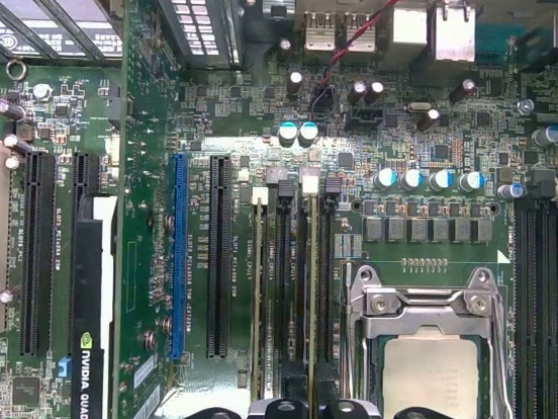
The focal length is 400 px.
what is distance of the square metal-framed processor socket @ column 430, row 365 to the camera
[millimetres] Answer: approximately 176mm
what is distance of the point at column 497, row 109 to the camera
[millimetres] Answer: approximately 194mm
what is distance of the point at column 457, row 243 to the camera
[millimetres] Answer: approximately 187mm
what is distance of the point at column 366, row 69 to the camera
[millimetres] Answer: approximately 191mm
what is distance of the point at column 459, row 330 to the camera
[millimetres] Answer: approximately 178mm
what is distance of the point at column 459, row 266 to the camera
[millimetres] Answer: approximately 187mm
